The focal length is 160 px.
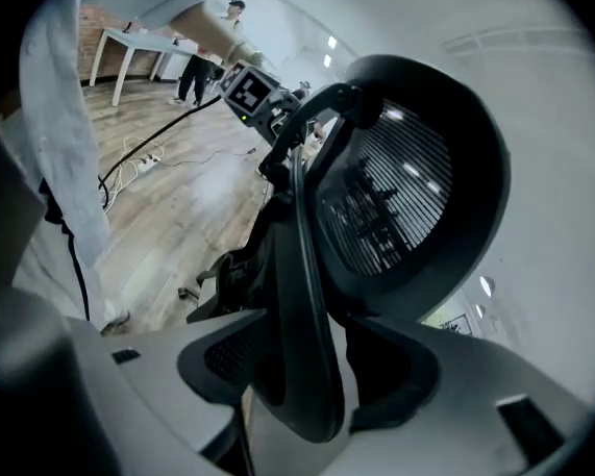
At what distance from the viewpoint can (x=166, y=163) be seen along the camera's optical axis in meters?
1.094

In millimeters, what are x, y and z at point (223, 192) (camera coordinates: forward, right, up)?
(1440, -731, 447)

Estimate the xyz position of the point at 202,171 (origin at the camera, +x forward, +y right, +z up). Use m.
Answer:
(1.363, -0.946, 0.654)

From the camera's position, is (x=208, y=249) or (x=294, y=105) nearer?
(x=294, y=105)

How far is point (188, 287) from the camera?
33.35 inches

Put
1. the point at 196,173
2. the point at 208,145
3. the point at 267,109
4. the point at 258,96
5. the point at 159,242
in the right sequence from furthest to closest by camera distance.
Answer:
the point at 208,145 → the point at 196,173 → the point at 159,242 → the point at 267,109 → the point at 258,96

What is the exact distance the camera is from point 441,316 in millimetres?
319

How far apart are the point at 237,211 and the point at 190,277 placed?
29.74 inches

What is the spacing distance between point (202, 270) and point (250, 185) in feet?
3.894

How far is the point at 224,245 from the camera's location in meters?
1.186

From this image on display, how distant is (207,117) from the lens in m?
1.873

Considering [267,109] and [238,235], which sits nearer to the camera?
[267,109]

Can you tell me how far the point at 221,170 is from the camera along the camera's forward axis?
1567 mm

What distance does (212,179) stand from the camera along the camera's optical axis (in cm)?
140.8

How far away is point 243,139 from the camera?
2.272 metres

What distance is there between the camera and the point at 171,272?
32.32 inches

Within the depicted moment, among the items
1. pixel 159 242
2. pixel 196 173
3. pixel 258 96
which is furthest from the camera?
pixel 196 173

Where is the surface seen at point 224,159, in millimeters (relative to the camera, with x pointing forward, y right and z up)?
(1691, -889, 936)

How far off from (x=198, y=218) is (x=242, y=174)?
917 millimetres

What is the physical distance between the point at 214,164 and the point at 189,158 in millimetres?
280

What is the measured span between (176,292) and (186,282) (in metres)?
0.084

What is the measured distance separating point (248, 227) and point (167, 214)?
0.699 meters
